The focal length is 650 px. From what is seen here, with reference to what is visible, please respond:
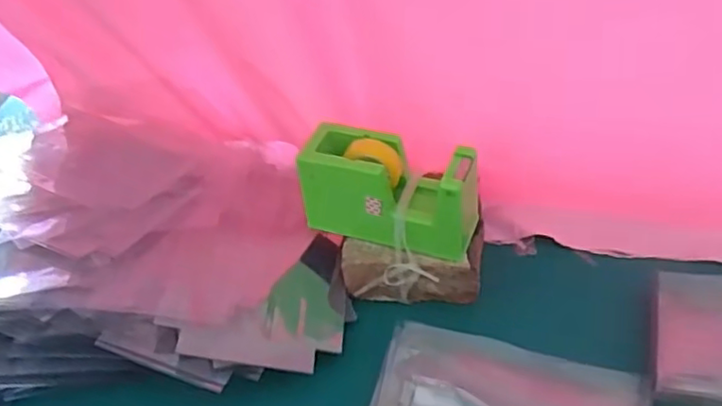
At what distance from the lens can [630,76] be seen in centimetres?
56.2

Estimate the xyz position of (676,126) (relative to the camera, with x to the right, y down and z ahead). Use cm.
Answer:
(27.0, -6.5, 55.3)

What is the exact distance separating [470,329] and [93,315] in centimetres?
28.6

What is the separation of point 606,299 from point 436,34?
0.873 feet

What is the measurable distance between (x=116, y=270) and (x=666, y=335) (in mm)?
404

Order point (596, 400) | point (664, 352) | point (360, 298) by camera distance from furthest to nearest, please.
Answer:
point (360, 298) → point (664, 352) → point (596, 400)

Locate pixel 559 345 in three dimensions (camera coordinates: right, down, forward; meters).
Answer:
(0.156, 0.112, 0.508)

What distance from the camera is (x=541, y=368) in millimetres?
446

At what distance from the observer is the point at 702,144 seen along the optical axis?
54.5 cm

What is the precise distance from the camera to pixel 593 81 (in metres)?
0.572

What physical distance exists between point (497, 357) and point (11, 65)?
1.696 ft

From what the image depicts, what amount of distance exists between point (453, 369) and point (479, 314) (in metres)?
0.090

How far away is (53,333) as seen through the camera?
468 millimetres

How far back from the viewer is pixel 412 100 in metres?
0.579

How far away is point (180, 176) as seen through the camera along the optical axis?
0.568 meters

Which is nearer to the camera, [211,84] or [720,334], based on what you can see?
[720,334]

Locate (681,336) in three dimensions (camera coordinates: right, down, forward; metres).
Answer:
(0.232, 0.097, 0.468)

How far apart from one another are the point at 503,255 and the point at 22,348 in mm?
385

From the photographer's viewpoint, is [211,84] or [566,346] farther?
[211,84]

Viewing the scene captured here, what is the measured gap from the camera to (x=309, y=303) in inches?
20.87

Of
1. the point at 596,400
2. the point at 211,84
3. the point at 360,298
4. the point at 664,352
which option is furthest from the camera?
the point at 211,84

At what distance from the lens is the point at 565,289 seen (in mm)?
534

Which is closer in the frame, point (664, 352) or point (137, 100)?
point (664, 352)
